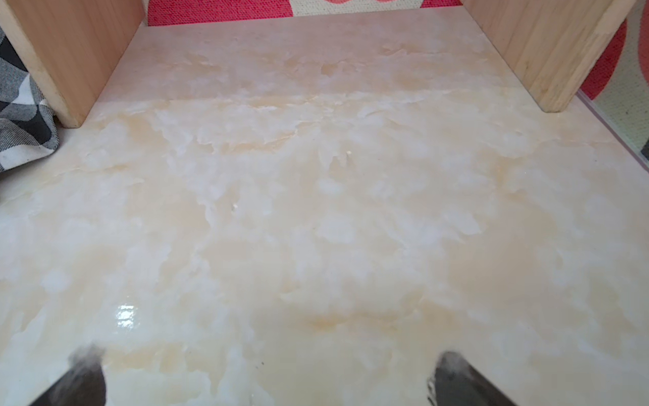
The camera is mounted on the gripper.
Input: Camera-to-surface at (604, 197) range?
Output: 10.3 inches
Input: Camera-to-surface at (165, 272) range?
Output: 7.5 inches
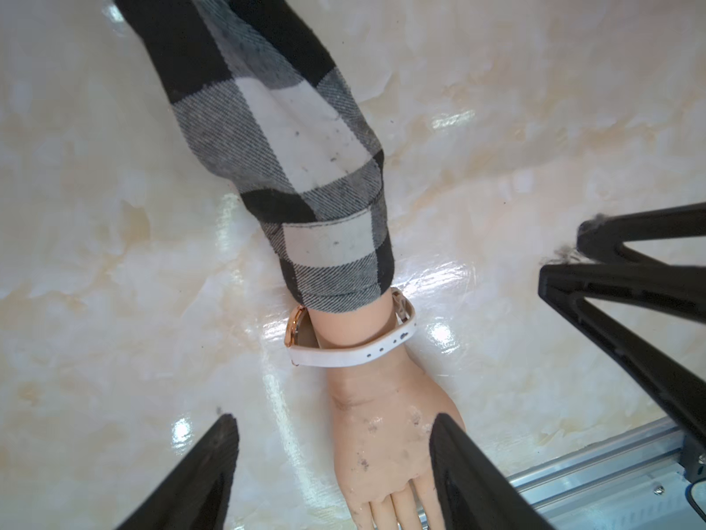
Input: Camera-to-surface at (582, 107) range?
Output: 6.9 inches
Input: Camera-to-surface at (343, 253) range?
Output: 4.7 inches
